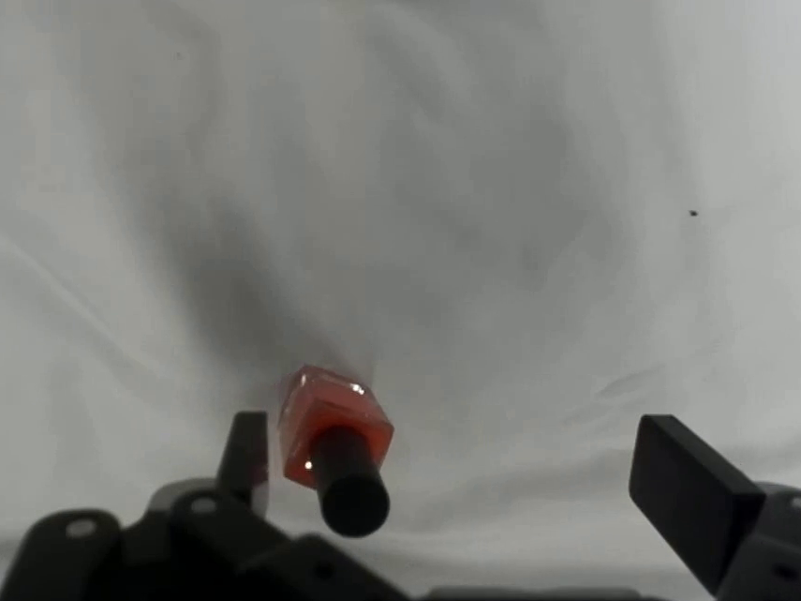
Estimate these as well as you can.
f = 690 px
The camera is 9in above the table.
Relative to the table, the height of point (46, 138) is 0in.
